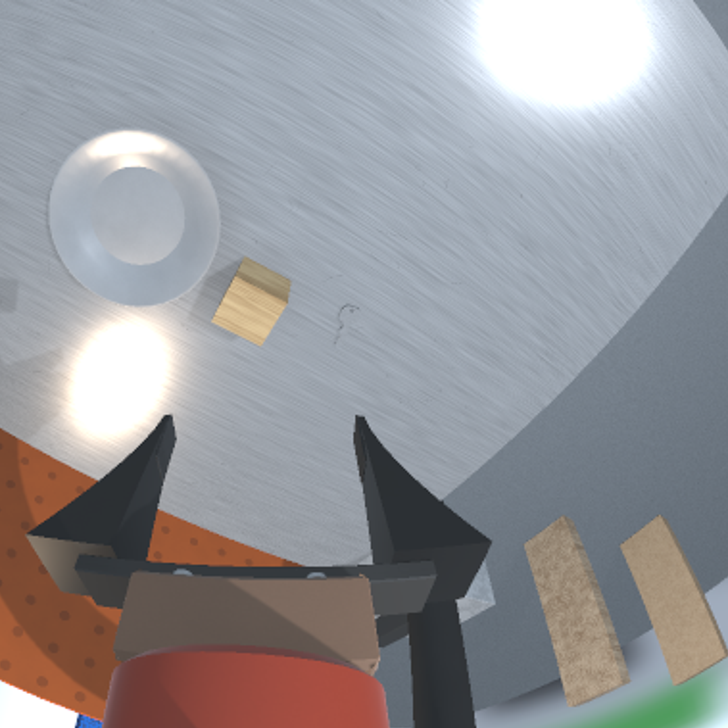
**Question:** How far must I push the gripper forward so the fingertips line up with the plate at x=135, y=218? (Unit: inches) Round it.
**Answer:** 10 in.

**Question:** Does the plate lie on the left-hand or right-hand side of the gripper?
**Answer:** Left.

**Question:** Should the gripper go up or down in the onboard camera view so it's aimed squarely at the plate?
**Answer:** Up.

